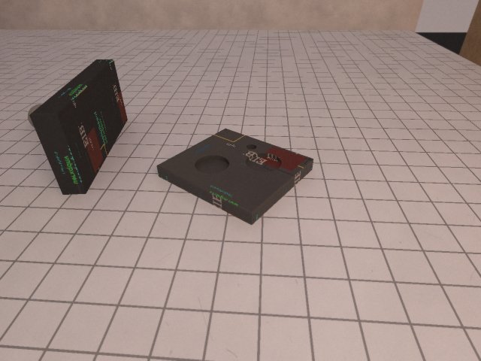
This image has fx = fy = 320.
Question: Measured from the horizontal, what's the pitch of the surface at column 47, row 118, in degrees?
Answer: 88

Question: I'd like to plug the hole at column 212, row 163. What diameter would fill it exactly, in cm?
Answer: 3

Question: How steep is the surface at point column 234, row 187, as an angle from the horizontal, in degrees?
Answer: 0

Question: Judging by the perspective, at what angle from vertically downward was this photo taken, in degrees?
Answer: 55

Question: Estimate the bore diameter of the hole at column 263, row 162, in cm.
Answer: 3

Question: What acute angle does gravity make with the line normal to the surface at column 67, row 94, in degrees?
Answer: 0

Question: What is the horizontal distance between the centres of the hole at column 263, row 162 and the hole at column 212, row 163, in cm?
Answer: 4

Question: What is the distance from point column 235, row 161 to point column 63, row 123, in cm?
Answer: 13

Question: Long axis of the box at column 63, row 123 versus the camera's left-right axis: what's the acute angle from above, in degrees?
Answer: 87

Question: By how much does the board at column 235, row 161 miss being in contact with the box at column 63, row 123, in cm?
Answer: 5

